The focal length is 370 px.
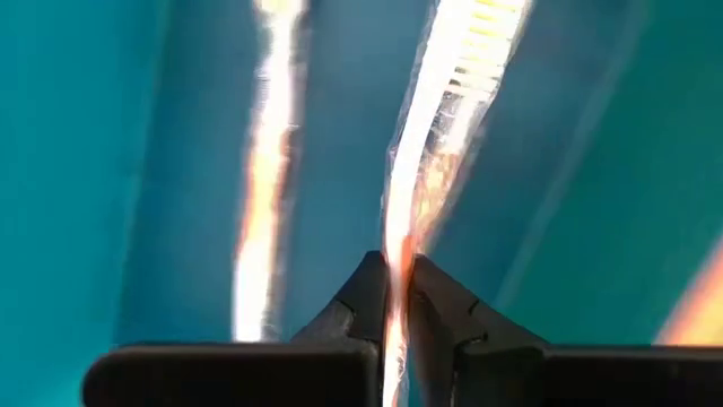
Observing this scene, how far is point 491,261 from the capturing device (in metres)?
0.15

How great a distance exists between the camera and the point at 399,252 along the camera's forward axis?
0.327 feet

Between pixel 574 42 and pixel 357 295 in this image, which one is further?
pixel 574 42

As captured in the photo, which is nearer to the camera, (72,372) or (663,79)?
(663,79)

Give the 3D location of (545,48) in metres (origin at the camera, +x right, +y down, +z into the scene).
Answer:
(0.066, -0.056, 0.130)

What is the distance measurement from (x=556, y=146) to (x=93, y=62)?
0.536 ft

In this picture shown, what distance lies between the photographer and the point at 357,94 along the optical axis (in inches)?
5.62

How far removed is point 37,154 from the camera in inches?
4.37

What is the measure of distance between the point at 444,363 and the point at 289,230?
10.1 centimetres

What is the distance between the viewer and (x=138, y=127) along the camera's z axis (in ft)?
0.48

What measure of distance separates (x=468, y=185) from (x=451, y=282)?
69 mm

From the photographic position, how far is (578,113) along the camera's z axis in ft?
0.44

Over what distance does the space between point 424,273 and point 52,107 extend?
12.0 cm

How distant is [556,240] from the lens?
144mm

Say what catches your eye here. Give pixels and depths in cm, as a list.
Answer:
- orange handle (427,170): 13.5 cm

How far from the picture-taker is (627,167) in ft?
0.43

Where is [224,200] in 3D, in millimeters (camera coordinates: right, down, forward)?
(-59, -2, 156)

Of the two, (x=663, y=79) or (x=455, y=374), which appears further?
(x=663, y=79)
